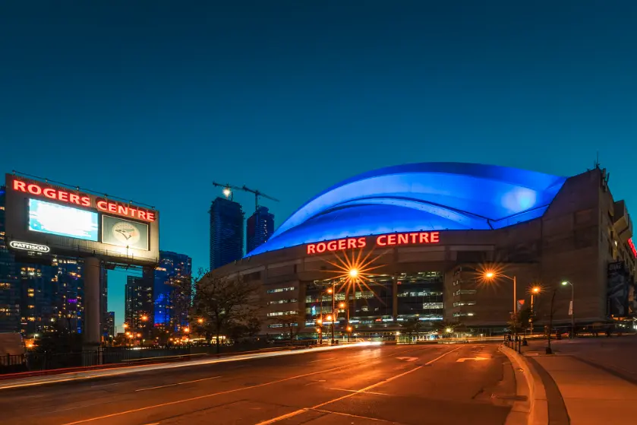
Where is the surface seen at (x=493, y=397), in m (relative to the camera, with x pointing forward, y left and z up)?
(14.24, -5.34, -5.62)

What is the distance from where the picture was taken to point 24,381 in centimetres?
2194

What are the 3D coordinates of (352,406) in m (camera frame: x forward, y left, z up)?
(12.76, -0.93, -5.28)

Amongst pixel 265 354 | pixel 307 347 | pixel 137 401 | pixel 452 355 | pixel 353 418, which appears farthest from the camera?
pixel 307 347

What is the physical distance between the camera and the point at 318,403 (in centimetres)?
1344

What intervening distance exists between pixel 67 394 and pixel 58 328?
37664mm

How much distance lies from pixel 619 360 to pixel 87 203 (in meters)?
41.7

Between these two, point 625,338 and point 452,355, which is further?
point 625,338

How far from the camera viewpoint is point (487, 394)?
48.5 feet

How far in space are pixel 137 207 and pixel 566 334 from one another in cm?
6584

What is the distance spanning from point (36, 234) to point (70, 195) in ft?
15.1

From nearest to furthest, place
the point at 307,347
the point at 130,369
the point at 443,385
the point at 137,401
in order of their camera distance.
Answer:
1. the point at 137,401
2. the point at 443,385
3. the point at 130,369
4. the point at 307,347

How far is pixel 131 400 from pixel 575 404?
41.5ft

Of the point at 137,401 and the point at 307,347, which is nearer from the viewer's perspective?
the point at 137,401

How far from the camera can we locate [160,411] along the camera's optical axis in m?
12.6

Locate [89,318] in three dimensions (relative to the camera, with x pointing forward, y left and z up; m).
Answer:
(40.50, 19.80, -9.21)

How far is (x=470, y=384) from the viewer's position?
57.6 ft

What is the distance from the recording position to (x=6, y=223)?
36.8m

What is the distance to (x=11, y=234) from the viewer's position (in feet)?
122

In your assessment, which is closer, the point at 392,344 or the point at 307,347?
the point at 307,347

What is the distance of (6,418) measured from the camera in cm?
1245

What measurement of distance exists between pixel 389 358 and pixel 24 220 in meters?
30.8

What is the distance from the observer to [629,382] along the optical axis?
14750 mm
